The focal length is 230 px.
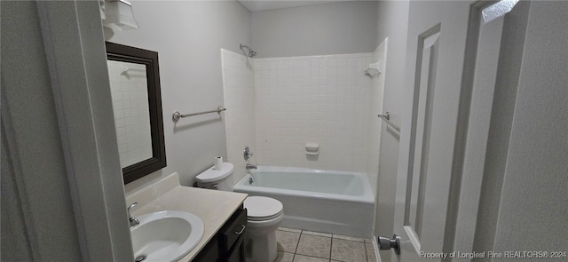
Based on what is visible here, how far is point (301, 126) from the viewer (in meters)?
3.14

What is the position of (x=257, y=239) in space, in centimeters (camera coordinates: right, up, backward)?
(-22, -92, -200)

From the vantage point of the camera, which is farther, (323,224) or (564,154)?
(323,224)

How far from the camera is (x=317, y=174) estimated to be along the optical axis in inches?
123

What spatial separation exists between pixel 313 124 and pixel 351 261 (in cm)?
161

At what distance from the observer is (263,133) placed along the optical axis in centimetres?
329

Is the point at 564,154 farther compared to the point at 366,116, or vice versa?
the point at 366,116

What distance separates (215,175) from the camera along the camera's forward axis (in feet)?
6.53

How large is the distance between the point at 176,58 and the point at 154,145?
0.66m

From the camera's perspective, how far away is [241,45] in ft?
9.06

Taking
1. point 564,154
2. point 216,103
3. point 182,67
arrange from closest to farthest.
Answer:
point 564,154
point 182,67
point 216,103

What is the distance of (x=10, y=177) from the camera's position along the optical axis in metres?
0.26

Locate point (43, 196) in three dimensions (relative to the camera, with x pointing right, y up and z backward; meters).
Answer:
(-0.30, -0.08, -0.29)

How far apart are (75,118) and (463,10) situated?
26.5 inches

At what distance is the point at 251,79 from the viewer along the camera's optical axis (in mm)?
3086

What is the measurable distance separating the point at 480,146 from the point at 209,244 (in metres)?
1.15

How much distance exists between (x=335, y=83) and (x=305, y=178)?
4.25 ft

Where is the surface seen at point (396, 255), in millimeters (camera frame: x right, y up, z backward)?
(429, -475, -898)

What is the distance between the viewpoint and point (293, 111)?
3.12 meters

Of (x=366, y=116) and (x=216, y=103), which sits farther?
(x=366, y=116)

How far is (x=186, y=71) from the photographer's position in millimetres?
1854

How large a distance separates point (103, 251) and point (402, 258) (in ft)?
2.76

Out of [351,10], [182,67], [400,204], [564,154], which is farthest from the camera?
[351,10]
